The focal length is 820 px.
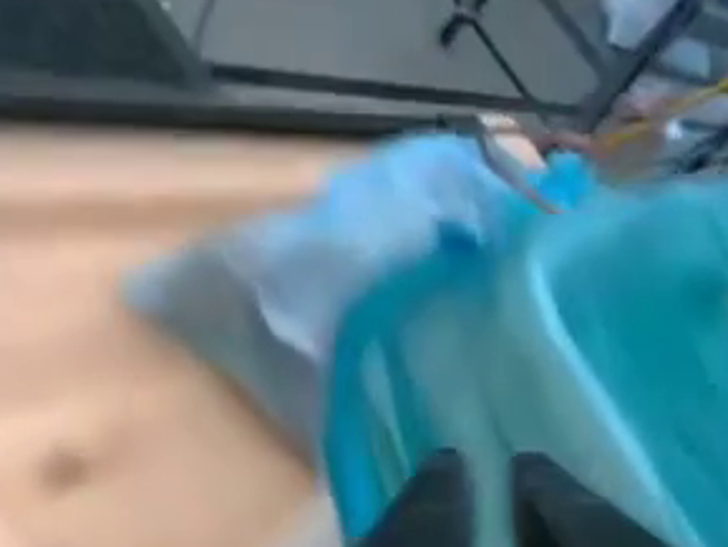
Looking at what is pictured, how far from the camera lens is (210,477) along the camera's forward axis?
0.441 meters

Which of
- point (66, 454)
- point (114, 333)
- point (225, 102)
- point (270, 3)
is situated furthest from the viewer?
point (270, 3)

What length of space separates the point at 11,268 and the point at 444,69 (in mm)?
2739

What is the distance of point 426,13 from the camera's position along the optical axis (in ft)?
10.687

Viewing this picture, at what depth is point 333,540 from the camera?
0.456 meters

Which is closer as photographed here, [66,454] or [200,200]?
[66,454]

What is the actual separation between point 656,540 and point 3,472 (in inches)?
14.63

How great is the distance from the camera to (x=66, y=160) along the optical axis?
0.533 m

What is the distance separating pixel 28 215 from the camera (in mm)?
488

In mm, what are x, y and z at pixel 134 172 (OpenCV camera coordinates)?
(-151, -65, 561)

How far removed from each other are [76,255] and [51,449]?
0.130 metres

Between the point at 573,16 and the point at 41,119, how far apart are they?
2537 millimetres

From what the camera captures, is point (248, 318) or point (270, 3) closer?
point (248, 318)

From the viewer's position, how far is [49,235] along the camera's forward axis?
0.487m

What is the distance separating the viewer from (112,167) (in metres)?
0.553

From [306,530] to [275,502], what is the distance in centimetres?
2.3

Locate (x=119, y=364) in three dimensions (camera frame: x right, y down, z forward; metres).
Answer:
(-0.134, 0.051, 0.456)

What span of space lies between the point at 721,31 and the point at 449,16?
108.3 centimetres

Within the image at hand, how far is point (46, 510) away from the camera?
0.381 m

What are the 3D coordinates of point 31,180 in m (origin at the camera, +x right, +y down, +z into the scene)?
(-0.197, -0.054, 0.508)

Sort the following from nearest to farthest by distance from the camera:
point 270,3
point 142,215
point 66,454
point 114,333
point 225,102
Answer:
point 66,454, point 114,333, point 142,215, point 225,102, point 270,3

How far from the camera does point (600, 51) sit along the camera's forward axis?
2718mm

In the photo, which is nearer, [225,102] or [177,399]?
[177,399]
